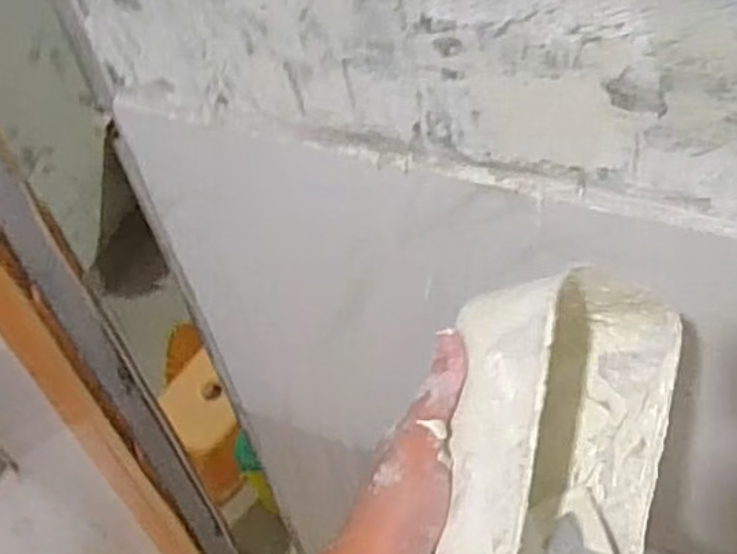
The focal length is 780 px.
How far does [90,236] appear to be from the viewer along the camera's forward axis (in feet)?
6.482

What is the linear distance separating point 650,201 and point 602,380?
0.451 ft

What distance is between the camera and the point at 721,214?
489mm

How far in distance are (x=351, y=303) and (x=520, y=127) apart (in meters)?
0.282

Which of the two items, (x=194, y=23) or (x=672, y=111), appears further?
(x=194, y=23)

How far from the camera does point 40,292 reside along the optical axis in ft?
2.356

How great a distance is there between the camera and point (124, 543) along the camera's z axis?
1.536m

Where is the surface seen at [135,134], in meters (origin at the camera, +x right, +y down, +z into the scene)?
(-0.202, -0.125, 0.691)

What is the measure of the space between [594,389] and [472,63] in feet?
0.703

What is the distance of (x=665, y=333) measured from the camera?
419 mm

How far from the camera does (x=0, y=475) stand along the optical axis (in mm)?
1704

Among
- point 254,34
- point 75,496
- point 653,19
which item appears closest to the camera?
point 653,19

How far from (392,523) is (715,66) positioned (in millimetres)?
297

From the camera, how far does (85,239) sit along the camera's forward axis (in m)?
1.976

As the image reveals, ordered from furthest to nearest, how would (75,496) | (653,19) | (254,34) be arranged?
(75,496) → (254,34) → (653,19)

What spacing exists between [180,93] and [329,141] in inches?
5.10

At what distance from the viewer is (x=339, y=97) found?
0.556 metres

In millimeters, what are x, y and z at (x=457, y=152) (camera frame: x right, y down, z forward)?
(64, -88, 549)

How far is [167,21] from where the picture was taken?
22.90 inches

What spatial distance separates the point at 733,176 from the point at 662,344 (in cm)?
12.5

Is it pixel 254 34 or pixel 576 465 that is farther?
pixel 254 34

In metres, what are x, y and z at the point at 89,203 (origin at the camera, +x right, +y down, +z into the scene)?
(-0.673, -0.179, 1.936)
